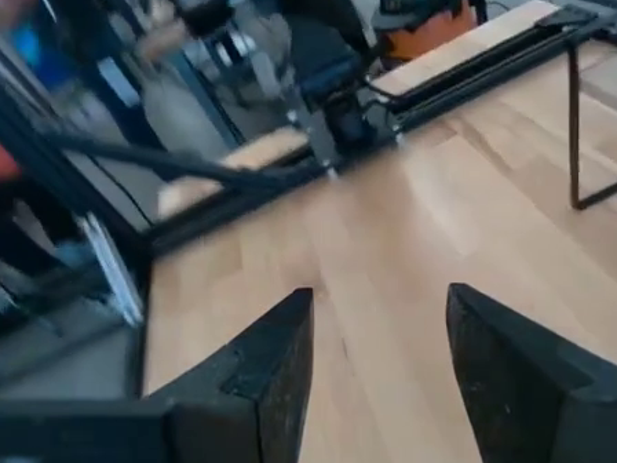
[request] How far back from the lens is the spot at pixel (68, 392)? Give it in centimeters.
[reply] Roughly 56 centimeters
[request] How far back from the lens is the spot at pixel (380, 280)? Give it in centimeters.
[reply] Roughly 47 centimeters
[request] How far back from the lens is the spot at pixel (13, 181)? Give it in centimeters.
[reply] Roughly 57 centimeters
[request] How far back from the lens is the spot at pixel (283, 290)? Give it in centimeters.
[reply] Roughly 52 centimeters
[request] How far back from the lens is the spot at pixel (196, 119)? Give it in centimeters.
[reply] Roughly 295 centimeters
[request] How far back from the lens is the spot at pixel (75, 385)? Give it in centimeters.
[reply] Roughly 56 centimeters
